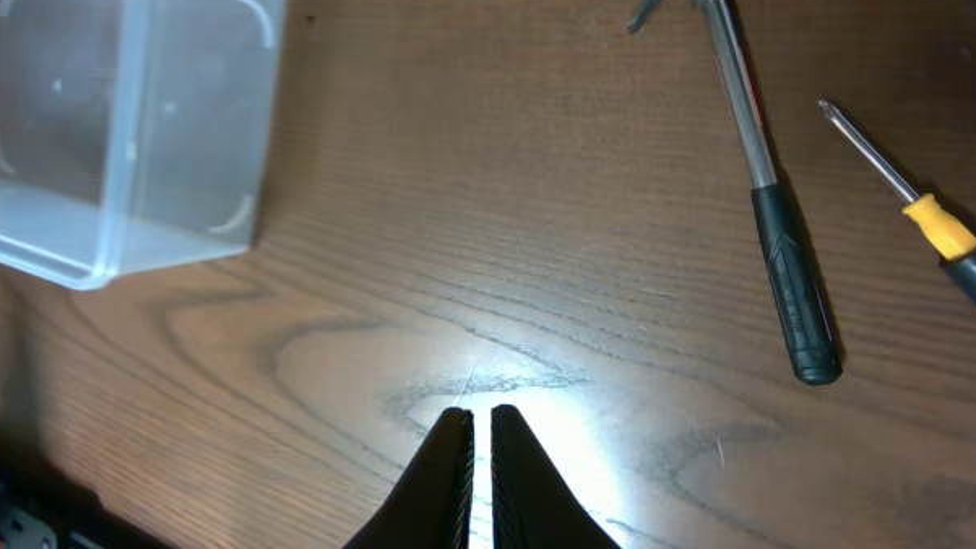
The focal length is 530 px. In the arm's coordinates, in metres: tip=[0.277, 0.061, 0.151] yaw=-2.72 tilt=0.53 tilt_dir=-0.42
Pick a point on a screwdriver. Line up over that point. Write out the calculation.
Screwdriver: pixel (970, 259)
Going straight down, the gripper lands at: (601, 317)
Error right in the image: about 0.130 m
Error up in the image: about 0.031 m
Image right, in the arm's axes = (cos(yaw), sin(yaw)) = (cos(-2.72), sin(-2.72)) = (-0.912, -0.409)
Image up, in the arm's axes = (-sin(yaw), cos(yaw)) = (0.409, -0.912)
Move = error right * image right + error up * image up = 0.130 * (-0.912, -0.409) + 0.031 * (0.409, -0.912) = (-0.106, -0.081) m
Goal = tip + move = (0.277, 0.061) + (-0.106, -0.081) = (0.171, -0.020) m
Distance to move = sqrt((-0.106)^2 + (-0.081)^2) = 0.133 m
Already lined up (within 0.02 m)? 0.133 >= 0.02, so no
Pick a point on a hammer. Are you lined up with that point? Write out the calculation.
Hammer: pixel (781, 221)
Going straight down, the gripper lands at: (601, 317)
Error right in the image: about 0.072 m
Error up in the image: about 0.044 m
Image right, in the arm's axes = (cos(yaw), sin(yaw)) = (cos(-2.72), sin(-2.72)) = (-0.912, -0.409)
Image up, in the arm's axes = (-sin(yaw), cos(yaw)) = (0.409, -0.912)
Move = error right * image right + error up * image up = 0.072 * (-0.912, -0.409) + 0.044 * (0.409, -0.912) = (-0.048, -0.070) m
Goal = tip + move = (0.277, 0.061) + (-0.048, -0.070) = (0.229, -0.009) m
Distance to move = sqrt((-0.048)^2 + (-0.070)^2) = 0.085 m
Lined up (within 0.02 m)? 0.085 >= 0.02, so no
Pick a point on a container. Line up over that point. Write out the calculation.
Container: pixel (90, 108)
Going straight down, the gripper lands at: (601, 317)
Error right in the image: about -0.357 m
Error up in the image: about 0.125 m
Image right, in the arm's axes = (cos(yaw), sin(yaw)) = (cos(-2.72), sin(-2.72)) = (-0.912, -0.409)
Image up, in the arm's axes = (-sin(yaw), cos(yaw)) = (0.409, -0.912)
Move = error right * image right + error up * image up = -0.357 * (-0.912, -0.409) + 0.125 * (0.409, -0.912) = (0.377, 0.032) m
Goal = tip + move = (0.277, 0.061) + (0.377, 0.032) = (0.654, 0.093) m
Distance to move = sqrt(0.377^2 + 0.032^2) = 0.378 m
Already lined up (within 0.02 m)? 0.378 >= 0.02, so no
